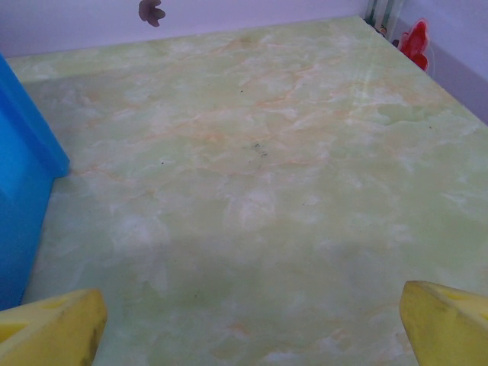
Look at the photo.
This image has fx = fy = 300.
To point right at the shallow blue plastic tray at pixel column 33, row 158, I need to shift 14.0 centimetres left and 0.7 centimetres up.
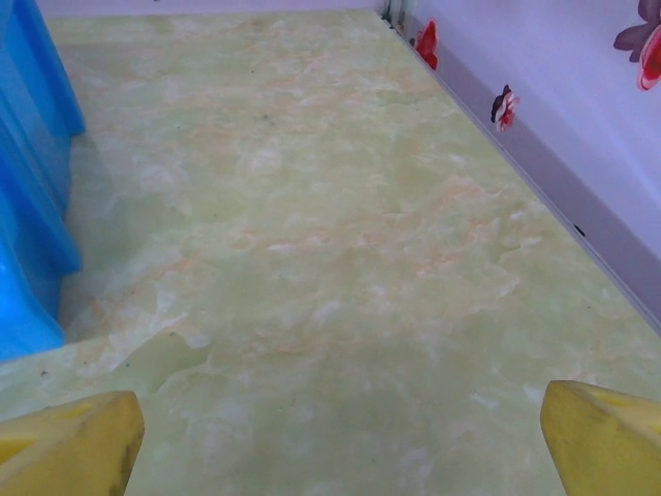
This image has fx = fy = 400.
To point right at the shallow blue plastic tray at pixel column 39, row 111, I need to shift 18.3 centimetres left and 4.6 centimetres up.
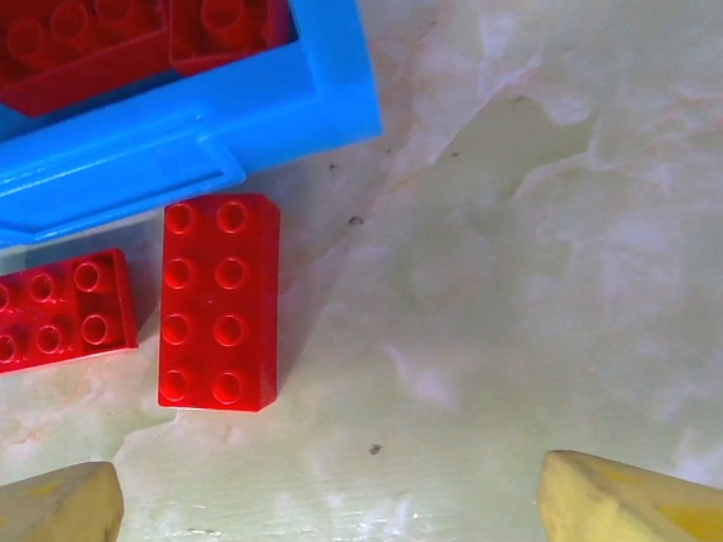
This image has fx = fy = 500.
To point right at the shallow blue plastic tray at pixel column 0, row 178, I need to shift 8.0 centimetres left and 4.6 centimetres up.
